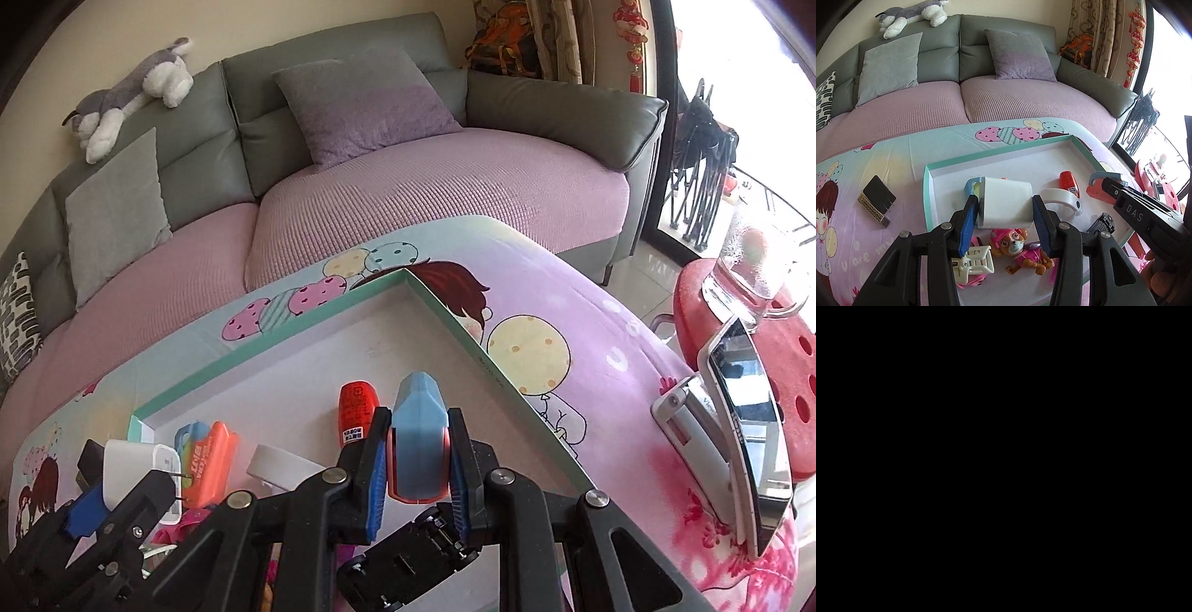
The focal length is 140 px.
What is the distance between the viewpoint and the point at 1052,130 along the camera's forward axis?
0.346m

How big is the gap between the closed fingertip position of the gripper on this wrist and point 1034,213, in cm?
3.6

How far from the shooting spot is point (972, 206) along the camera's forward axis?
0.325 ft

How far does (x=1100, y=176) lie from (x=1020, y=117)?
30.9 cm

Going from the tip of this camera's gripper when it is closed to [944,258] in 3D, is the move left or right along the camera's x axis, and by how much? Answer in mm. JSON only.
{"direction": "left", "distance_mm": 27}

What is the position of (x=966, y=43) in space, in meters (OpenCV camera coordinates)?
(-0.237, -0.764, 0.676)

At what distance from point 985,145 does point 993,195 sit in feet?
0.612

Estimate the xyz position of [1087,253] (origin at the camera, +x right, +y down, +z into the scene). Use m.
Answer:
(0.050, 0.054, 0.062)

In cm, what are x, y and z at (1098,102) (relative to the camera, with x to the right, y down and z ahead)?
(57.1, -35.8, 67.4)

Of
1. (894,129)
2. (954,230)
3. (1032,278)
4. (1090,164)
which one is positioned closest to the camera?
(954,230)

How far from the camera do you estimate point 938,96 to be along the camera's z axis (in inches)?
19.02

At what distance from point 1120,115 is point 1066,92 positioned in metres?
0.374

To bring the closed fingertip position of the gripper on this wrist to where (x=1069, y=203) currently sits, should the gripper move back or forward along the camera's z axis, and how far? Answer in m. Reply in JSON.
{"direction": "forward", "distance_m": 0.024}

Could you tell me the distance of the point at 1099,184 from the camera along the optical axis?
0.173 meters

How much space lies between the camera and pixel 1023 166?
0.815ft

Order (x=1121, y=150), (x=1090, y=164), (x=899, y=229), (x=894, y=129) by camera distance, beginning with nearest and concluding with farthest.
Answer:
(x=899, y=229) < (x=1090, y=164) < (x=894, y=129) < (x=1121, y=150)

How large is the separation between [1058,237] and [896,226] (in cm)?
21.1

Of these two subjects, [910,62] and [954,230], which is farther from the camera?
[910,62]

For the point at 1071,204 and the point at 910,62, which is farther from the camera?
the point at 910,62

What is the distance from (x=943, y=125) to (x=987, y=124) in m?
0.132

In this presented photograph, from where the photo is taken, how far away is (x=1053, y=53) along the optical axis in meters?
0.875

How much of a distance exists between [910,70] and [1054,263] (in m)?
0.893

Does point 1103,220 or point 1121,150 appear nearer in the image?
point 1103,220

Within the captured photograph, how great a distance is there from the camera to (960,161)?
22.0cm

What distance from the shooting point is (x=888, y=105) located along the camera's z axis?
0.409 metres

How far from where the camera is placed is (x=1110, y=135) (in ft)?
2.203

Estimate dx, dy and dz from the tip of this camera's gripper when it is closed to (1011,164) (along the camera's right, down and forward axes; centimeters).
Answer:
(1.4, -3.0, 11.7)
